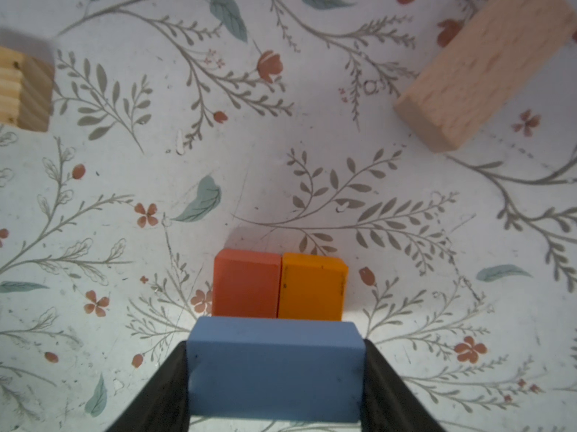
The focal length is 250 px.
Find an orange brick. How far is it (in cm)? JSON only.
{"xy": [313, 287], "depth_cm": 10.7}
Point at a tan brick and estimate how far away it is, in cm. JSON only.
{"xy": [486, 72], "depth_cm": 9.4}
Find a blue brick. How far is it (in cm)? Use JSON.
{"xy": [276, 369], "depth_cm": 8.2}
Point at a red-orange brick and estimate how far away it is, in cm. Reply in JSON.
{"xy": [245, 283], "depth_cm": 10.8}
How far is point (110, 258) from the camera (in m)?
0.127
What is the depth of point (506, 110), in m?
0.108
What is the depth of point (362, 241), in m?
0.118
